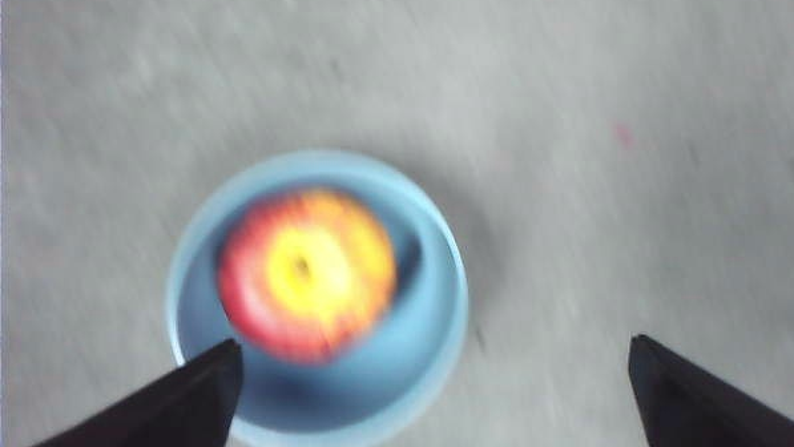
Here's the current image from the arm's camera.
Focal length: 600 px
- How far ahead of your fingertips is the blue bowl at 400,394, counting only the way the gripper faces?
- 98 millimetres
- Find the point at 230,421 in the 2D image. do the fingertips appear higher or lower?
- Higher
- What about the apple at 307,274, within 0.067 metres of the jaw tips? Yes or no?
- No
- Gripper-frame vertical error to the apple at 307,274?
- Down 36 millimetres
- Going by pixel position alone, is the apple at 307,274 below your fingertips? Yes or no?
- No
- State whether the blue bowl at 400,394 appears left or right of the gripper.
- Left
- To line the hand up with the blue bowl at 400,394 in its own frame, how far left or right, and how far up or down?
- Left 15 millimetres, down 86 millimetres
